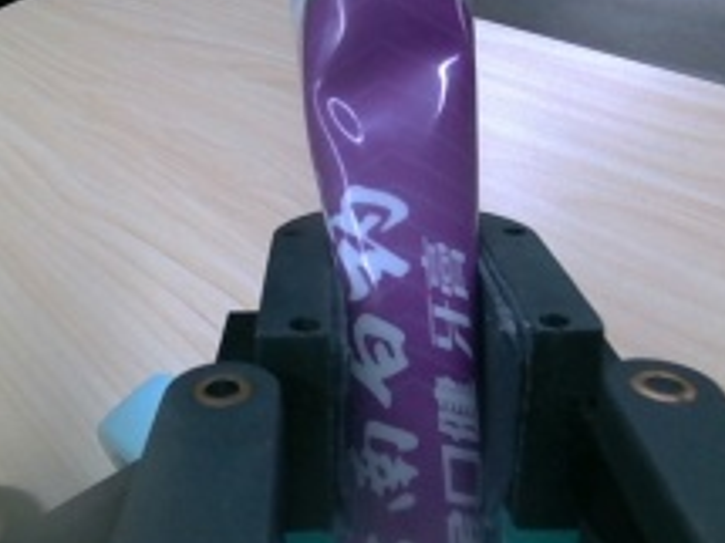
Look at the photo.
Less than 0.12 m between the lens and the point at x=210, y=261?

No

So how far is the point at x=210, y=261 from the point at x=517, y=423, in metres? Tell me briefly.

roughly 0.230 m

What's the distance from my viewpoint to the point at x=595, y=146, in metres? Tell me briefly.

0.317 m from the camera.

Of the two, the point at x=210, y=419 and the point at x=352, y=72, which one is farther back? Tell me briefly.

The farther one is the point at x=352, y=72.

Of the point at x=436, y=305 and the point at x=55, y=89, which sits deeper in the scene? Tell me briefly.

The point at x=55, y=89 is the more distant one.

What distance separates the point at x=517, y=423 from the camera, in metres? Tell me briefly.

Maybe 0.079 m.

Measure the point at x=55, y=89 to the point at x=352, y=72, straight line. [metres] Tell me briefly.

Somewhere around 0.387 m.

